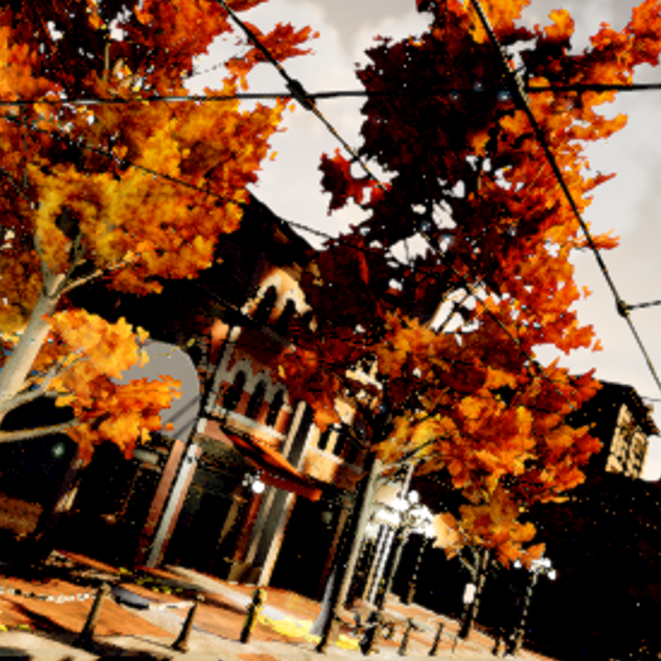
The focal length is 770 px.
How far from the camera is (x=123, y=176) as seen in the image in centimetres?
905

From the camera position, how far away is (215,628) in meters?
14.3

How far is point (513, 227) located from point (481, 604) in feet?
116

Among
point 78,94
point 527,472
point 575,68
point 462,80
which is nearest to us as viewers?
point 78,94

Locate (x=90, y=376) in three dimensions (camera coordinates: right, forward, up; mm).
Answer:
(-2822, 8878, -520)

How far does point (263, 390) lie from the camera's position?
21776 millimetres

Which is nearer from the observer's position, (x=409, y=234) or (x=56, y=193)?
(x=56, y=193)

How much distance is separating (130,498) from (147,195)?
1110 centimetres

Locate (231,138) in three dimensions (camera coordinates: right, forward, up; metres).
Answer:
(-1.26, 9.56, 2.42)

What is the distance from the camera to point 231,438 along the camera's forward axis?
65.6 ft

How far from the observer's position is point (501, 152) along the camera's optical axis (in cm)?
1764

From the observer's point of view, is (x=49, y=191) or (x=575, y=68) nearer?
(x=49, y=191)

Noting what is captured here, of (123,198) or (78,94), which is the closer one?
(123,198)

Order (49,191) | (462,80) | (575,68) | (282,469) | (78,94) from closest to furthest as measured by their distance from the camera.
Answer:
(49,191) → (78,94) → (462,80) → (575,68) → (282,469)

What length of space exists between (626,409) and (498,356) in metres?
35.7

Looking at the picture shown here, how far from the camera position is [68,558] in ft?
52.2

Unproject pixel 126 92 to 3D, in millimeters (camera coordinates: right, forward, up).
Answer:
(-2498, 9185, 2896)

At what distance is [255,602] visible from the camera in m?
13.9

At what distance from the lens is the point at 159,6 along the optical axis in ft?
31.5

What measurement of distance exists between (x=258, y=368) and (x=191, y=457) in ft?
10.9

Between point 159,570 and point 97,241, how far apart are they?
11.5m

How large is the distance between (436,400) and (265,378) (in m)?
6.24

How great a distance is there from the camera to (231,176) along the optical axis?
11932mm
